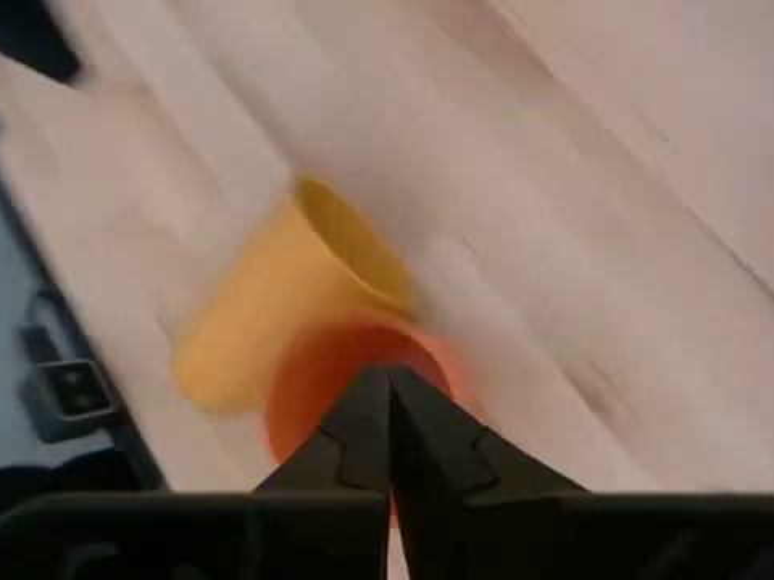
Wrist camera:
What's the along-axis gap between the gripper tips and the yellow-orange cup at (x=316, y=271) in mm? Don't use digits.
One hundred fifteen millimetres.
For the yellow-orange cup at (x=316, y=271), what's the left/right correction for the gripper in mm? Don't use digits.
Twenty millimetres left.
